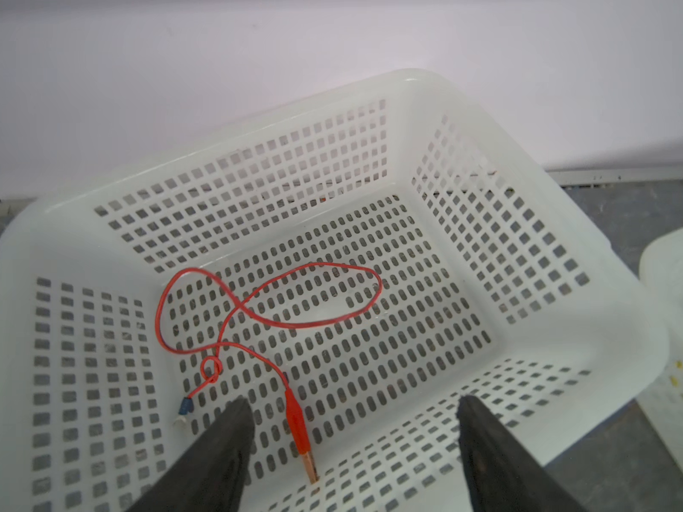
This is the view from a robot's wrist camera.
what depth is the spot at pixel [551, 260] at 7.7 in, roughly.
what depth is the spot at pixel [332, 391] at 9.4 in, roughly.
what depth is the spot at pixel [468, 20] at 8.5 in, roughly.
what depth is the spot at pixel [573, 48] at 9.3 in, roughly.
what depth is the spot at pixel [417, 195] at 11.9 in, roughly.
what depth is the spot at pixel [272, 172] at 10.1 in, roughly.
